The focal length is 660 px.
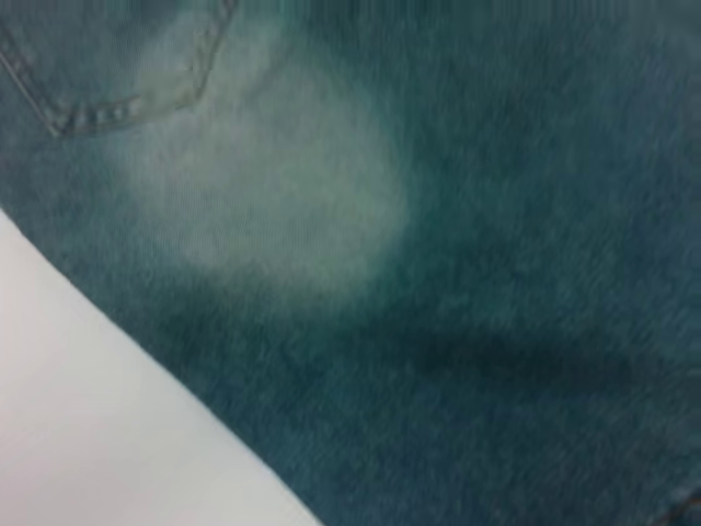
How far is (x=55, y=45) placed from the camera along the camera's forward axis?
12.66 inches

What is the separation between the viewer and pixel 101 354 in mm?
257

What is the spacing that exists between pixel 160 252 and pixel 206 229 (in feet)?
0.068

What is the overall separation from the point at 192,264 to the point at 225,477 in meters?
0.080

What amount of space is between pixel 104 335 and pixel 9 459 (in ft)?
0.194

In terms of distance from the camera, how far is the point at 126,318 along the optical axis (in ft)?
0.852

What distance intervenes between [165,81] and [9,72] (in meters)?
0.090

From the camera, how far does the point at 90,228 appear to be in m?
0.276

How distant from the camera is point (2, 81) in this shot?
0.325 meters

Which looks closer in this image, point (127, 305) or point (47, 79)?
point (127, 305)

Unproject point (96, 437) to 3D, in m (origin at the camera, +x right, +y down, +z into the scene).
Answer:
(-0.096, 0.064, 0.248)

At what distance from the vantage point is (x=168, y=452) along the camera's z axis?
238 mm

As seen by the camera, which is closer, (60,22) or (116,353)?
(116,353)

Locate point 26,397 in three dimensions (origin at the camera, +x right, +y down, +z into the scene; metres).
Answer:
(-0.129, 0.052, 0.261)

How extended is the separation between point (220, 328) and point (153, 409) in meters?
0.037

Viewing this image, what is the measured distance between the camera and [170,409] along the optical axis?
242 mm

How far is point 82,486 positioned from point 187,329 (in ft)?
0.220

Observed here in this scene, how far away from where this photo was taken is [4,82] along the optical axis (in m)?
0.324

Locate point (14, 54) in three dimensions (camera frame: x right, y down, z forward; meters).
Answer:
(-0.168, -0.103, 0.329)

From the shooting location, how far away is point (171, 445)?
0.238 m

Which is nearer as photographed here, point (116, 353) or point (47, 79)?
point (116, 353)
